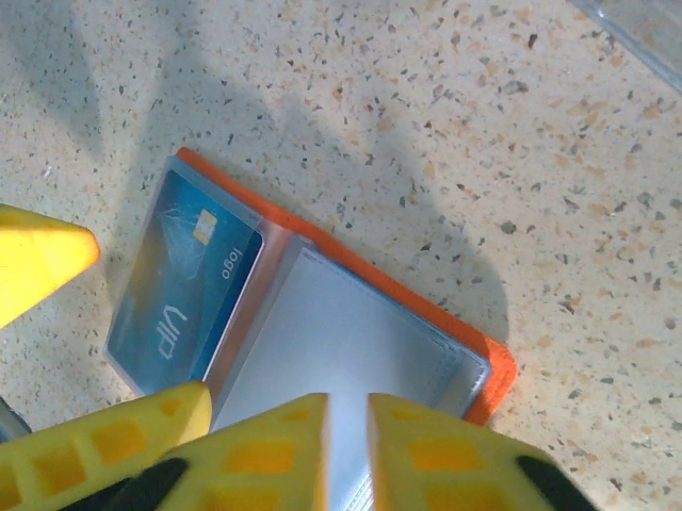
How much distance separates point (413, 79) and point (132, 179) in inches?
5.18

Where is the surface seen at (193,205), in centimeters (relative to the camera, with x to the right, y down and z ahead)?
(-5.4, -2.0, 15.1)

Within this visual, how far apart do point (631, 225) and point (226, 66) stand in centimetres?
14.3

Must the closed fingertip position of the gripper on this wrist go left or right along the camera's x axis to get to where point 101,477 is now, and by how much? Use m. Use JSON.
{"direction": "left", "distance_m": 0.050}

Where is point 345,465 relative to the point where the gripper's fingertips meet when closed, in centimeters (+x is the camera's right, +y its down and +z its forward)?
(0.0, 2.6, 3.0)

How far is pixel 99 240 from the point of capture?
0.198 metres

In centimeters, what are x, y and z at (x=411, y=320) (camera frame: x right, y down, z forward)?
(1.9, 1.7, 11.3)

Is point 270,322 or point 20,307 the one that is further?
point 20,307

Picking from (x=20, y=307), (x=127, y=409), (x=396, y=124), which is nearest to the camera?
(x=127, y=409)

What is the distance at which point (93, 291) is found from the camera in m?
0.201

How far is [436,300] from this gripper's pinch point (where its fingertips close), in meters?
0.044

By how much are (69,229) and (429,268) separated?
14.2cm

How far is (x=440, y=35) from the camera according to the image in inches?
4.64

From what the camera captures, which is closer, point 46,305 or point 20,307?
point 20,307

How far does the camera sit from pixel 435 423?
0.245 feet

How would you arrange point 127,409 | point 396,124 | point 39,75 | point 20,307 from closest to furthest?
point 127,409 → point 396,124 → point 20,307 → point 39,75

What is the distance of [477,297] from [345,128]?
2.61 inches

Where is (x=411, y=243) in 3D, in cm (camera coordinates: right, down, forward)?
(2.0, -0.5, 12.4)

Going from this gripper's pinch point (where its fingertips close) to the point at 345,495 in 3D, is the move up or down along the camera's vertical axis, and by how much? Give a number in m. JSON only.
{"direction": "down", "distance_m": 0.036}

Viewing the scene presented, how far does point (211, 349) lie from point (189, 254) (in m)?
0.035

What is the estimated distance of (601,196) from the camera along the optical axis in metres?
0.100

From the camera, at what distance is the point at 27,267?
15.8cm

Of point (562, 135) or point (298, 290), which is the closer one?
point (562, 135)

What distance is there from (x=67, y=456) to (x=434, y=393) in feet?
0.279

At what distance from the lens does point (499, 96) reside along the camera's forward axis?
0.364 feet

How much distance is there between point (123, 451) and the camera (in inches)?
3.64

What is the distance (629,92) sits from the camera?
0.097m
